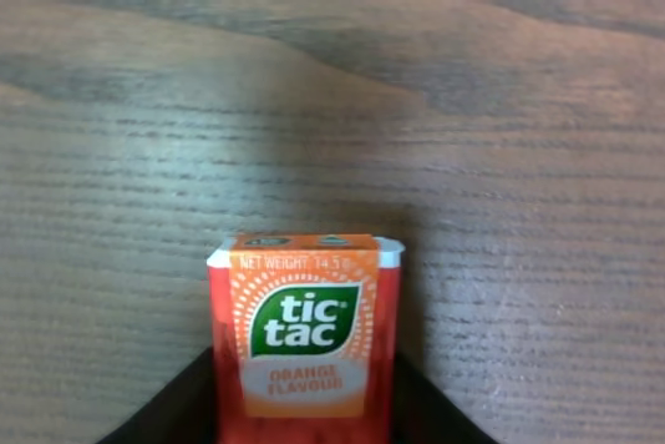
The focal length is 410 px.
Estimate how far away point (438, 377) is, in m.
0.098
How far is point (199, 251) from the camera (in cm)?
9.3
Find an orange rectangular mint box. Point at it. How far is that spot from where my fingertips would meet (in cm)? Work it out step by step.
Where the fingertips would meet: pixel (296, 375), depth ≈ 9.6 cm
Orange rectangular mint box: pixel (301, 287), depth ≈ 7.4 cm
Forward = object depth - fingertip depth = 7.4 - 9.6 = -2.2 cm
Right of the fingertips ≈ 0.1 cm
Down from the fingertips ≈ -2.4 cm
Total distance = √(forward² + right² + down²) = √((-2.2)² + 0.1² + (-2.4)²) = 3.3 cm
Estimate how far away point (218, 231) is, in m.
0.092
